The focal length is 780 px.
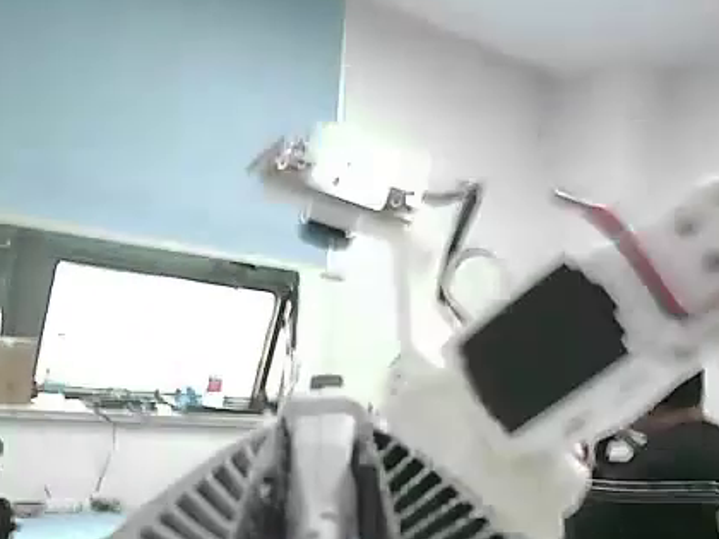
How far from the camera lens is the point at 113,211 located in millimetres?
1827

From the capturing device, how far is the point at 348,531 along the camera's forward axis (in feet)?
0.361

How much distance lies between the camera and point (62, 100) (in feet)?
5.760

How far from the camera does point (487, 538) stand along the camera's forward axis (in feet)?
0.308

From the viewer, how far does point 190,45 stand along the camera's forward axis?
6.427 feet

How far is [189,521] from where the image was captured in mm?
96

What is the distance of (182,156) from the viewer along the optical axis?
1936mm

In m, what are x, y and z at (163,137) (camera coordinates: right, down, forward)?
(-0.483, -0.325, 1.906)

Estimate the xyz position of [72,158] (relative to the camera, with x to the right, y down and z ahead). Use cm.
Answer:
(-65.8, -25.5, 176.8)

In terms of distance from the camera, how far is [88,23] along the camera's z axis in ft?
5.891

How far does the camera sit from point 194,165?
195.5 centimetres

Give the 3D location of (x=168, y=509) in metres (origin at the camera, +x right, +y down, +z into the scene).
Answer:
(-0.024, 0.030, 0.097)

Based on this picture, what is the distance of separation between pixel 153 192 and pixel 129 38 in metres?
0.370
